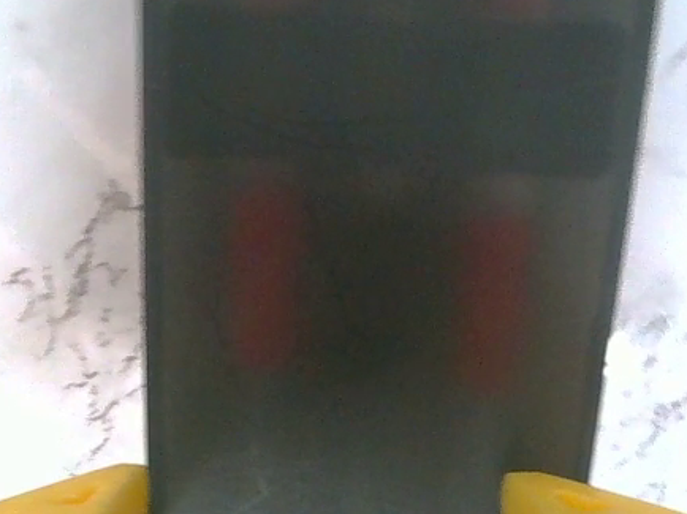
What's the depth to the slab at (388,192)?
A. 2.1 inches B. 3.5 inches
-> B
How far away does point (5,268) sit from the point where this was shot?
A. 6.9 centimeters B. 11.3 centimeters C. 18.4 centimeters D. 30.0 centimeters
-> B
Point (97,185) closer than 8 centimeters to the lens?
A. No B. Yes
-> A
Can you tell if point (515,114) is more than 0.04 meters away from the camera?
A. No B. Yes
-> B
